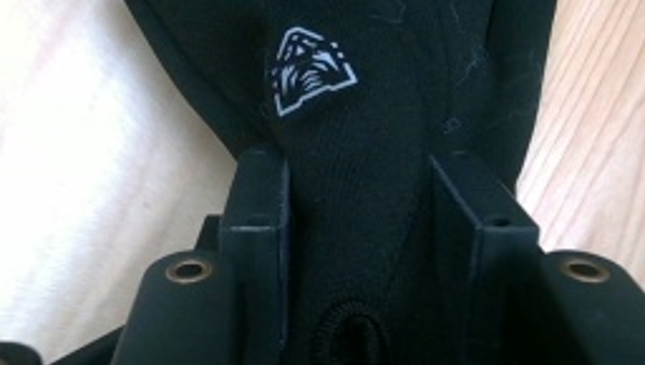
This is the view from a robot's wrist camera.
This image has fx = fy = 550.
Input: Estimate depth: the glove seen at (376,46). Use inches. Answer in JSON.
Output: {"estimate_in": 4.1}
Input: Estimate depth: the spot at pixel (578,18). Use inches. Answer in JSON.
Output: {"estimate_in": 6.5}
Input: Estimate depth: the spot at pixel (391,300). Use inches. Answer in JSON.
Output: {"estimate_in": 3.7}
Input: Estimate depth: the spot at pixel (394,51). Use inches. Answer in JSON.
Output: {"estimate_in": 4.2}
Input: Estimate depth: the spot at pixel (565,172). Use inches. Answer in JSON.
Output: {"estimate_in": 5.8}
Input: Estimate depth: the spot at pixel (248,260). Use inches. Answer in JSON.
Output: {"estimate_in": 3.2}
